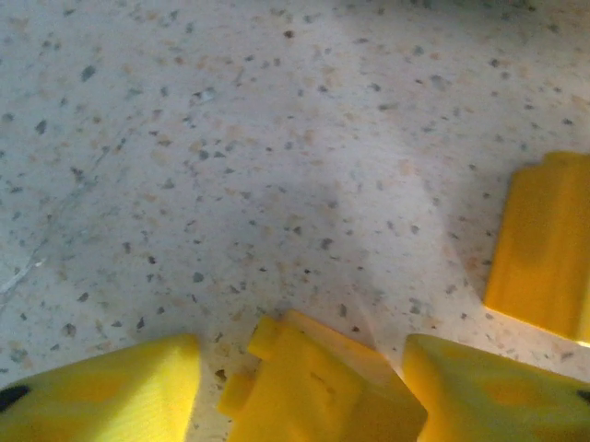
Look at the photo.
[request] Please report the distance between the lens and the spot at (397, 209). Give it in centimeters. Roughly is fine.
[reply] approximately 10 centimetres
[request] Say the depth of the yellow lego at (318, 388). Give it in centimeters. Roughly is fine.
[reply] approximately 7 centimetres
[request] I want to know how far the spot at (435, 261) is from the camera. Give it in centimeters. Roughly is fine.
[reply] approximately 10 centimetres
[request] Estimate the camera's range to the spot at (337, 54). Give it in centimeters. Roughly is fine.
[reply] approximately 10 centimetres
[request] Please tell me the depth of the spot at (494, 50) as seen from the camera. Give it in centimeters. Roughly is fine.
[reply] approximately 10 centimetres
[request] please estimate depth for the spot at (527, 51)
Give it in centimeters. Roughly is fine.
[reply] approximately 10 centimetres
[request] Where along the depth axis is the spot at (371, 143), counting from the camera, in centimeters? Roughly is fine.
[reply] approximately 10 centimetres
